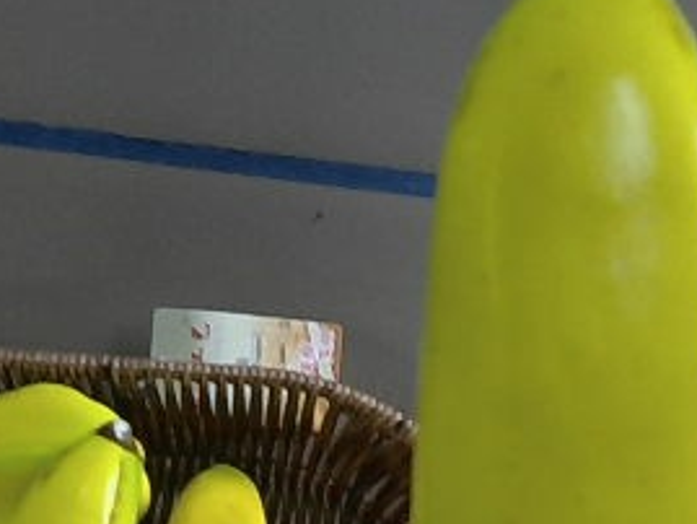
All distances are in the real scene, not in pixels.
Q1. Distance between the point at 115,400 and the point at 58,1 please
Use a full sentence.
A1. The Euclidean distance from the point at 115,400 to the point at 58,1 measures 16.5cm.

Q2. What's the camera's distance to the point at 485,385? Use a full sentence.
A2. As far as I can tell, the point at 485,385 is 11.9cm from the camera.

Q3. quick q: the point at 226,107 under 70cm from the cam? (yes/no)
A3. Yes

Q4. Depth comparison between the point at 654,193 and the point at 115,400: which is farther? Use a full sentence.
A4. Of the pair the point at 654,193 and the point at 115,400, the one farther out is the point at 115,400.

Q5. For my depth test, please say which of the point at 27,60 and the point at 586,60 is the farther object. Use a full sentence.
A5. Between the point at 27,60 and the point at 586,60, the more distant from the lens is the point at 27,60.

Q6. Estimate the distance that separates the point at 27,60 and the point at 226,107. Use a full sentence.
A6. Measured in 3D, the distance from the point at 27,60 to the point at 226,107 is 8.0cm.

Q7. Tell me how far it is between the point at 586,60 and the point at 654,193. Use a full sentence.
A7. The actual distance between the point at 586,60 and the point at 654,193 is close to 1.6cm.

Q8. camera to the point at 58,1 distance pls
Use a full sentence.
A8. Looking through the camera, the point at 58,1 is about 50.0cm away.

